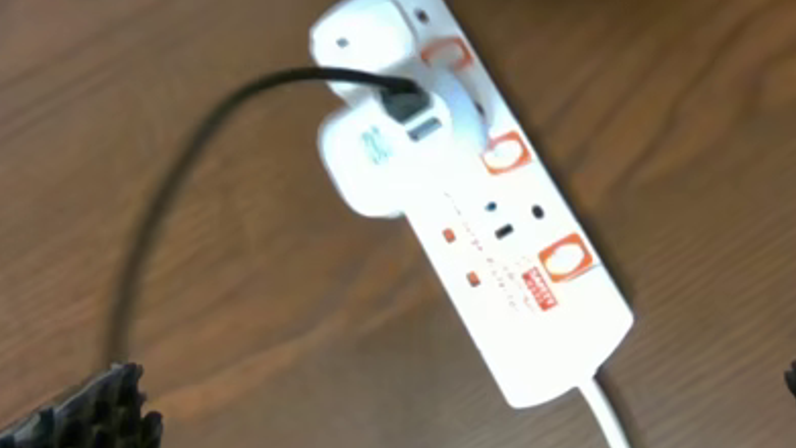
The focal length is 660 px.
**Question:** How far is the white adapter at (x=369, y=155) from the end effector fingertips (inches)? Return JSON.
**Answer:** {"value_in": 7.2}

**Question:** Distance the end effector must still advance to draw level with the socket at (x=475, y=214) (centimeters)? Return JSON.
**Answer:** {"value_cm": 18.5}

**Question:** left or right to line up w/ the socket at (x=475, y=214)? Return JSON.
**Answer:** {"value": "right"}

